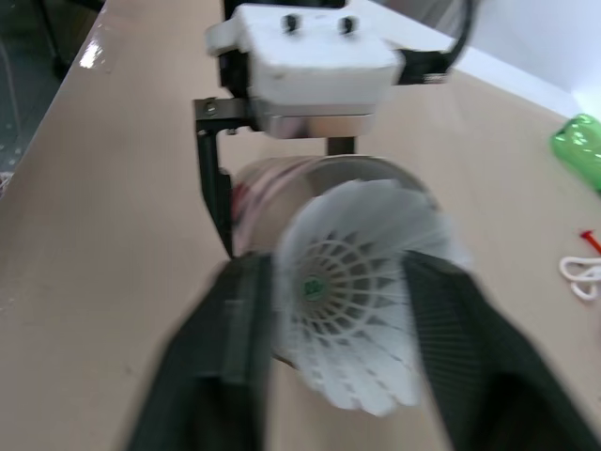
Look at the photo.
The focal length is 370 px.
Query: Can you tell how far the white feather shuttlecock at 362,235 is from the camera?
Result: Looks like 12.0 centimeters.
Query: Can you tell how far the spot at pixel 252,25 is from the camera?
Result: Looks like 12.7 centimeters.
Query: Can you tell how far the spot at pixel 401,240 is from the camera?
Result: Looks like 11.7 centimeters.
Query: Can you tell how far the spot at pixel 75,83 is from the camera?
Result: Looks like 29.3 centimeters.
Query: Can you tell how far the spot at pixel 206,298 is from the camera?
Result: Looks like 7.2 centimeters.
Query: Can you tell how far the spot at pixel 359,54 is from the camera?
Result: Looks like 12.2 centimeters.
